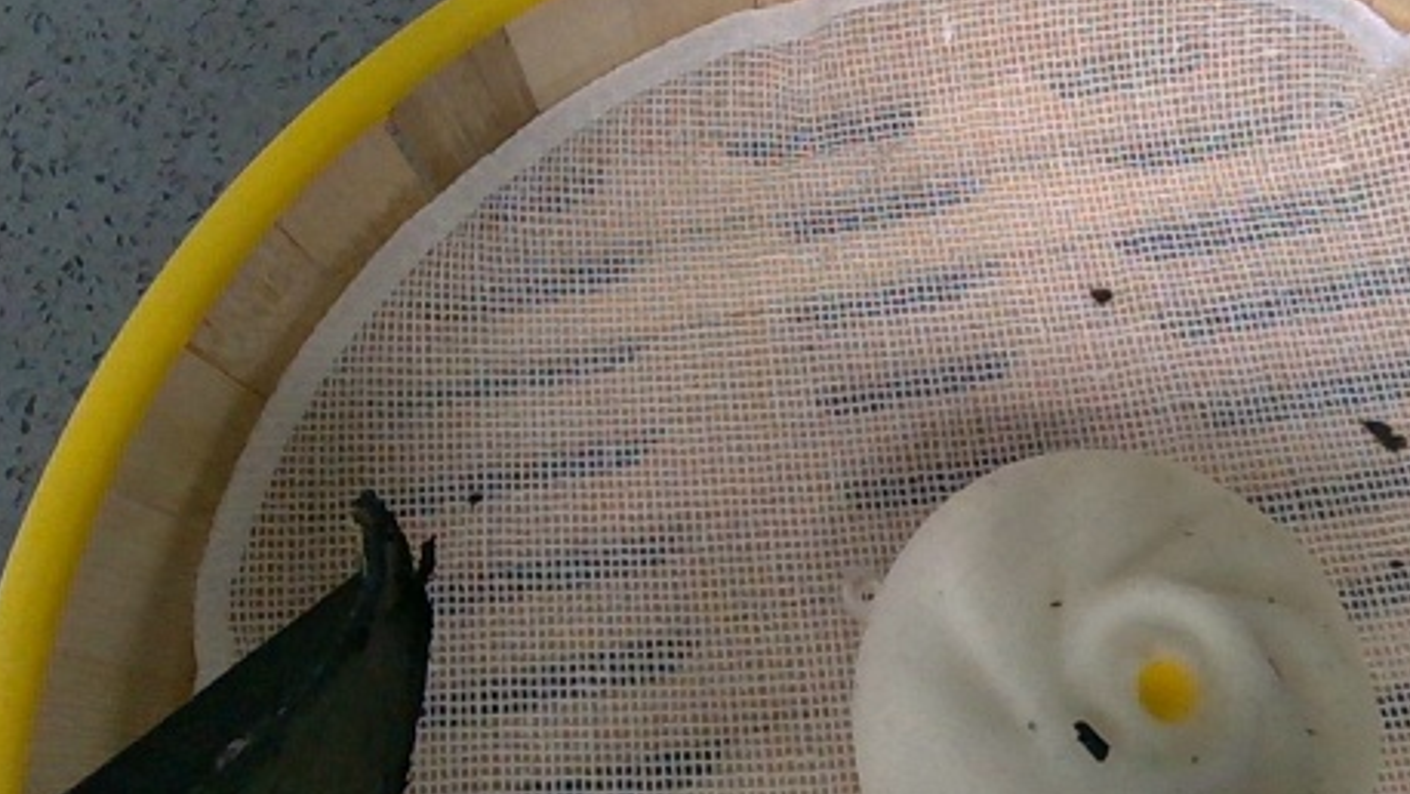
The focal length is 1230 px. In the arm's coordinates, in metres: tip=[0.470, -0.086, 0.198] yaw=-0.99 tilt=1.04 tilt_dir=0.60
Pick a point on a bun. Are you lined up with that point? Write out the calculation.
Bun: pixel (1112, 724)
Going straight down, the gripper lands at: (909, 675)
Gap right in the picture: about 0.018 m
Gap up in the picture: about -0.006 m
Picture right, in the arm's axes = (cos(yaw), sin(yaw)) = (cos(-0.99), sin(-0.99)) = (0.549, -0.836)
Picture up, in the arm's axes = (-sin(yaw), cos(yaw)) = (0.836, 0.549)
Move = gap right * picture right + gap up * picture up = 0.018 * (0.549, -0.836) + (-0.006) * (0.836, 0.549) = (0.005, -0.018) m
Goal = tip + move = (0.470, -0.086) + (0.005, -0.018) = (0.475, -0.104) m
Length of the move = sqrt(0.005^2 + (-0.018)^2) = 0.019 m
Lined up (within 0.02 m)? 0.019 < 0.02, so yes
